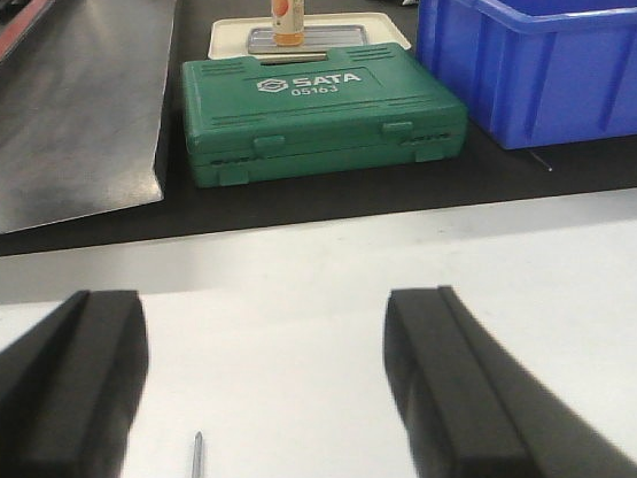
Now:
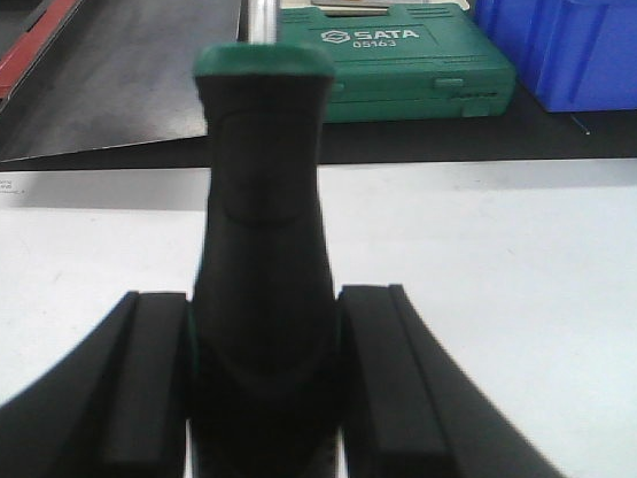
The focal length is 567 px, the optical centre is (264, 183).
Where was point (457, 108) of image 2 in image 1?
[409, 153]
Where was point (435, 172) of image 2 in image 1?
[393, 226]
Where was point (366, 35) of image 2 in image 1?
[305, 81]
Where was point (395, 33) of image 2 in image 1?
[336, 78]
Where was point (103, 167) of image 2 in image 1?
[15, 251]
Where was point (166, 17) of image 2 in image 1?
[92, 77]
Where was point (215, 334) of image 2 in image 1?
moved
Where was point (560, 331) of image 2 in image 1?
hidden
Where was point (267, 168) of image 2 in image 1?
moved
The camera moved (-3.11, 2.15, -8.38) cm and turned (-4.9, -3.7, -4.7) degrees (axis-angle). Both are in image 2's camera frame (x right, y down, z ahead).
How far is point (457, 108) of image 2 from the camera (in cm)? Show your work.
Match in image 1: (409, 153)
Lens distortion: small
With the camera's turn undone = (409, 153) rotated by (4.9, 3.7, 4.7) degrees = (454, 117)
Parallax in y = 117 - 108 = 9 px, too small to triangulate
Depth ≈ 76.3 cm
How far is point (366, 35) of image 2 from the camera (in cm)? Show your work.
Match in image 1: (305, 81)
Lens distortion: small
With the camera's turn undone = (305, 81) rotated by (4.9, 3.7, 4.7) degrees = (354, 34)
Parallax in x = 354 - 366 = -12 px
Pixels from centre = 354 - 264 = 90 px
Depth = (focal length × move right - pixels from centre × move ahead) / parallax = (567 × (-3.11) - 90 × (-8.38)) / (-12) = (-1763.37 - (-754.2)) / (-12) = -1009.17 / (-12) = 84.1 cm
